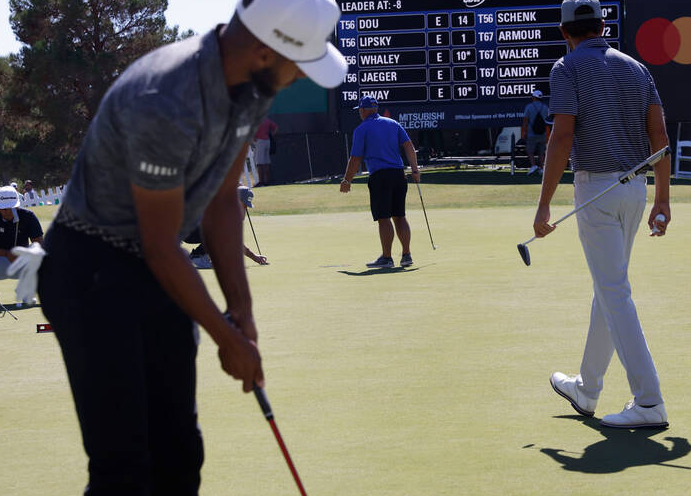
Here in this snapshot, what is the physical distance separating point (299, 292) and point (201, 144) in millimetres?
10328

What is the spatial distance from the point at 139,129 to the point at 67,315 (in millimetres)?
581

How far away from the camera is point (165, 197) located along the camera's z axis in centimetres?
338

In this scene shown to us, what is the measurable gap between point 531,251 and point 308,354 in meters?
7.41

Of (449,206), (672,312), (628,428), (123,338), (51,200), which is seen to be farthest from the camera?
(51,200)

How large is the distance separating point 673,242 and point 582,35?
1081cm

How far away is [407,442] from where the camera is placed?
6.67 meters

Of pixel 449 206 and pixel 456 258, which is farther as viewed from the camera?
pixel 449 206

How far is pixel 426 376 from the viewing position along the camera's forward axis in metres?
8.56

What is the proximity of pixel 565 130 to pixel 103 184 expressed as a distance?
12.8ft

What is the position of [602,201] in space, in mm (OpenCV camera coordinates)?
(1353, -246, 6838)

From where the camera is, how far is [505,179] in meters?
32.2

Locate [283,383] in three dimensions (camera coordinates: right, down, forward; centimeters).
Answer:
(-40, 88, 853)

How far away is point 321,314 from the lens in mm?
11931

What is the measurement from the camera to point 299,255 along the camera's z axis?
712 inches

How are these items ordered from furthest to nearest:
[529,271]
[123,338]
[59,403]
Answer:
[529,271]
[59,403]
[123,338]

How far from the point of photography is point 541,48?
3178cm

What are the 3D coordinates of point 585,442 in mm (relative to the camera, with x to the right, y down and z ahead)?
(1221, 990, 6568)

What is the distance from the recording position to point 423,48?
32.3 meters

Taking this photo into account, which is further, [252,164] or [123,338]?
[252,164]

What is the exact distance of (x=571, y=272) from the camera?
560 inches

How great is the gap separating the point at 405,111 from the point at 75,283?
29142 millimetres

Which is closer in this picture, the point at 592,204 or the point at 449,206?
the point at 592,204
